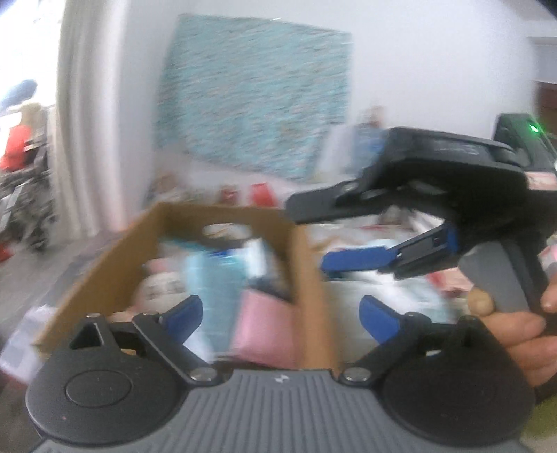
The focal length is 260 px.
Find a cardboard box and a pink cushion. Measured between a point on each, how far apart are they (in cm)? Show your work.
Cardboard box: at (107, 290), depth ~ 29.1 cm
Pink cushion: at (264, 335), depth ~ 30.8 cm
Difference across the image ~ 21.8 cm
Depth difference = 30.8 - 29.1 = 1.7 cm
Distance = sqrt(difference across the image**2 + depth difference**2) = sqrt(21.8**2 + 1.7**2) = 21.9 cm
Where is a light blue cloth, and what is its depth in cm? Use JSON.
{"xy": [252, 95], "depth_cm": 160.2}
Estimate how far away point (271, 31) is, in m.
1.382
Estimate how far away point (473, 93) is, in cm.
150.9
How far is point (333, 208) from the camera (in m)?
0.120
